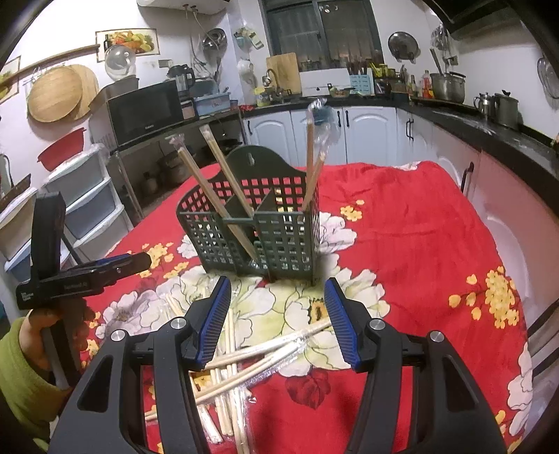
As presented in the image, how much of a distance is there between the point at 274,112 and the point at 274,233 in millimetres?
1618

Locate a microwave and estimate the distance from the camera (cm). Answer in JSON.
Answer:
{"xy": [145, 110], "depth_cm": 79.5}

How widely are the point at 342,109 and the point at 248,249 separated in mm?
1505

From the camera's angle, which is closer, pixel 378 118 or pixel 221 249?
pixel 221 249

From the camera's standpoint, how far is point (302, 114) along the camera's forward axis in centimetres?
148.9

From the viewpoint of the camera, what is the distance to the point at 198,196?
0.984ft

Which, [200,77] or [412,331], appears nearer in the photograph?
[412,331]

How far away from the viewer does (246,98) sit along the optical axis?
184.3 centimetres

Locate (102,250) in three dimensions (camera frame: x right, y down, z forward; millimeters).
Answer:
(-838, 102, 772)

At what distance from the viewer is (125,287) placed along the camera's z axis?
12.12 inches

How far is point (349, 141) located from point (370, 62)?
3.139 feet

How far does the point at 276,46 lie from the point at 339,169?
2.143m

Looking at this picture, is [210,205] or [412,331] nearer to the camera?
[412,331]

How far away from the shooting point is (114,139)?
0.748 meters

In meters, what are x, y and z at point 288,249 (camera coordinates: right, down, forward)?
(0.013, 0.023, 0.248)

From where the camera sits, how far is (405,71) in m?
1.293

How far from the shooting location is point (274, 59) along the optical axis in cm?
167.3

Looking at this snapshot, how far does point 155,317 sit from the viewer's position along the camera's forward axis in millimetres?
248
